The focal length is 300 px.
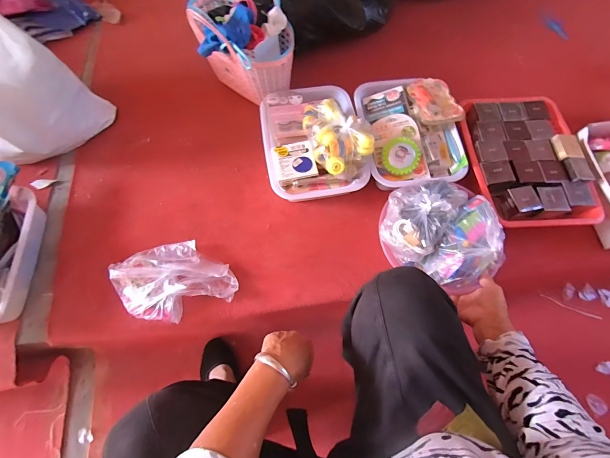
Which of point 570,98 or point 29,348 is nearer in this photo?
point 29,348

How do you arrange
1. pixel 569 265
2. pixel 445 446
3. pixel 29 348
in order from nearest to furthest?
pixel 445 446 → pixel 29 348 → pixel 569 265

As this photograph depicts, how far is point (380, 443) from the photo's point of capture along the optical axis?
0.35m

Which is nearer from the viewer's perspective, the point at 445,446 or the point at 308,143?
the point at 445,446

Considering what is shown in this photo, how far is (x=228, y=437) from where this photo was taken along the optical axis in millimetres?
303

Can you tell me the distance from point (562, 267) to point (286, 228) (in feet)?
2.51

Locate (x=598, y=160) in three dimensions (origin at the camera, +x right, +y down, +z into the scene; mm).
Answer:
(648, -152, 669)

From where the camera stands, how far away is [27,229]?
622 millimetres

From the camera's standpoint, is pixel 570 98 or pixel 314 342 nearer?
pixel 314 342

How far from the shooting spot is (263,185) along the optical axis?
2.337 ft

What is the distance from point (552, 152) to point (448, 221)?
32.8cm

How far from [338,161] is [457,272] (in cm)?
30.1

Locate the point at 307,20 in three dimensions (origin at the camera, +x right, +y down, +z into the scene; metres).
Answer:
(0.005, -0.513, 0.747)

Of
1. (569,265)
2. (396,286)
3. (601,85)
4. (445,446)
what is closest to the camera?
(445,446)

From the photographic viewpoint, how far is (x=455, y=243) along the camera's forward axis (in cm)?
55.1

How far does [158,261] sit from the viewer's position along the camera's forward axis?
0.62 m

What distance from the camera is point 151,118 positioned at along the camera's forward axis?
0.79 m

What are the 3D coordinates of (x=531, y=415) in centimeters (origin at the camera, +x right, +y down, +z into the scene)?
(27.8, 22.9, 37.2)

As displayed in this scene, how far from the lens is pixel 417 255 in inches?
22.10

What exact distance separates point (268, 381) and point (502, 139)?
0.68 m

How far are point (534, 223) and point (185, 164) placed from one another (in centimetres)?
77.7

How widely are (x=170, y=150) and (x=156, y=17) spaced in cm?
48.0

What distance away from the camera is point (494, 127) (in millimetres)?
675
